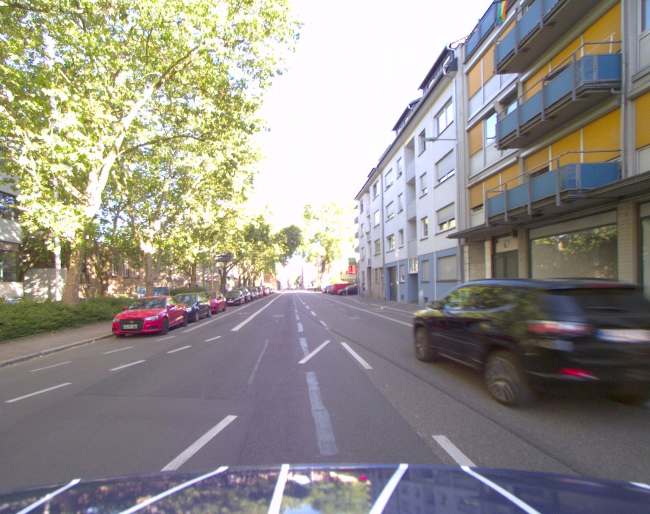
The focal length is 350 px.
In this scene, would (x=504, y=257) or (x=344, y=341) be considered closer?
(x=344, y=341)

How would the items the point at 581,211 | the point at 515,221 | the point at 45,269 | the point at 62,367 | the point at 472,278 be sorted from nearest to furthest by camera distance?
the point at 62,367 < the point at 581,211 < the point at 515,221 < the point at 472,278 < the point at 45,269

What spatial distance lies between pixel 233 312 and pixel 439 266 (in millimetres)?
13738

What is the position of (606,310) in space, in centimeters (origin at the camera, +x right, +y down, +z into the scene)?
(258, 52, 354)

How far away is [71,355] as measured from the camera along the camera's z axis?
8.88 metres

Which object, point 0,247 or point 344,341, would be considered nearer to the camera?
point 344,341

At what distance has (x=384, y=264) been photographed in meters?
33.3

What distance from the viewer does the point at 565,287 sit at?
1382 cm

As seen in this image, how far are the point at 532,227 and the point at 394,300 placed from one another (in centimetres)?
1918

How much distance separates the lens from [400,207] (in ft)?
96.0

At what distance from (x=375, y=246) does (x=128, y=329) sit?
29090 millimetres

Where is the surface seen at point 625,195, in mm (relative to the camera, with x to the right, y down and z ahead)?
(7055, -1391, 9393)

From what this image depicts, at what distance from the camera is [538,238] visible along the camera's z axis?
13357 millimetres

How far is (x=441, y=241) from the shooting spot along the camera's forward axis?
21084 millimetres

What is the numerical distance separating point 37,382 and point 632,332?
353 inches

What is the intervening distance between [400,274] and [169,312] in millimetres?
20320

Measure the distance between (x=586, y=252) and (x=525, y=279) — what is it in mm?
2350

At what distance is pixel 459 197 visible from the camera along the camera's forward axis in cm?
1844

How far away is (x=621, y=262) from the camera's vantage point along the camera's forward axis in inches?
399

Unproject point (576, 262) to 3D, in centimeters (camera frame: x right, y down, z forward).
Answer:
(905, 31, 1394)

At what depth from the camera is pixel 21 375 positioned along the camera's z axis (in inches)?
264

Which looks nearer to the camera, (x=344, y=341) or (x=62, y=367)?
(x=62, y=367)

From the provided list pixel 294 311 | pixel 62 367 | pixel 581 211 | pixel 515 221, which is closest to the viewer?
pixel 62 367
